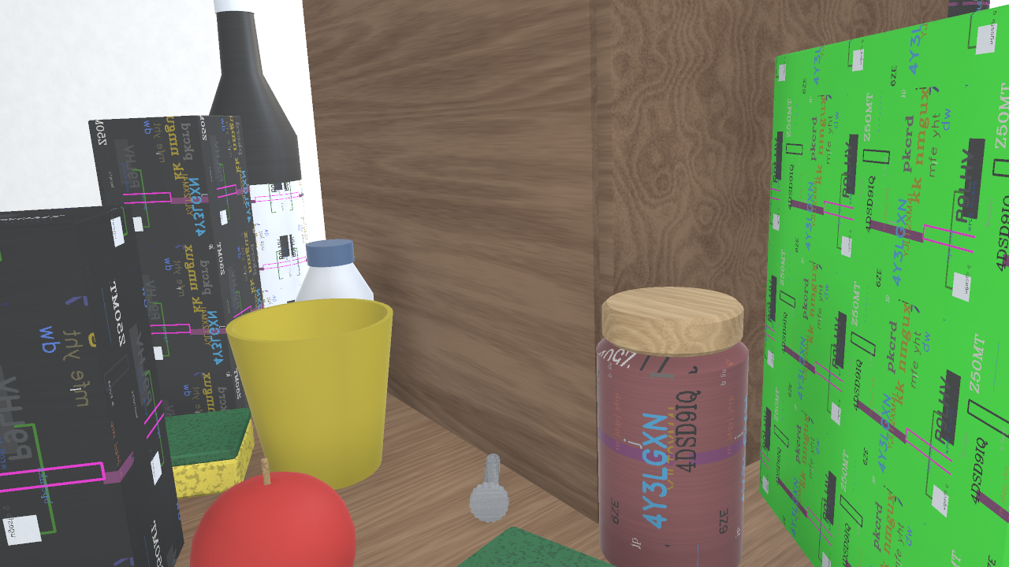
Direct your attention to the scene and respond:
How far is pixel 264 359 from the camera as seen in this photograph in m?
0.36

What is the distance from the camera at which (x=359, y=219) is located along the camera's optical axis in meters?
0.52

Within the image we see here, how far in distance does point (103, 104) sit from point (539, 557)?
356.2cm

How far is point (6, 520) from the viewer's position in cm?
26.6

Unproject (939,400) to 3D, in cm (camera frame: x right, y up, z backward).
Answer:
(12.9, -3.5, -21.3)

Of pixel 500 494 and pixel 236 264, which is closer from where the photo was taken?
pixel 500 494

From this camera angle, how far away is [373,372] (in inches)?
15.17

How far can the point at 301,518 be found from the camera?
267mm

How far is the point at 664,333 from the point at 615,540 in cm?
9.5

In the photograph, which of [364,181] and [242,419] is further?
[364,181]

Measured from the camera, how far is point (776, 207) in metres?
0.33

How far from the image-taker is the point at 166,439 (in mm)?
331

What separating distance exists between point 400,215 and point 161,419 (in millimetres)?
195

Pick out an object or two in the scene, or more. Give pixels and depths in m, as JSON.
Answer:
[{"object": "cup", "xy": [317, 384], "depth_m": 0.366}, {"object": "bolt", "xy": [489, 494], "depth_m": 0.348}]

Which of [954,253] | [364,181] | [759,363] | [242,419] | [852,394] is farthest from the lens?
[364,181]

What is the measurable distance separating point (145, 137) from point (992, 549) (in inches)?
18.34

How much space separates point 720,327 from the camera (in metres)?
0.27

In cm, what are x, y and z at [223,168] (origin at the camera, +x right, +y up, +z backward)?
(-18.7, 7.6, -47.9)
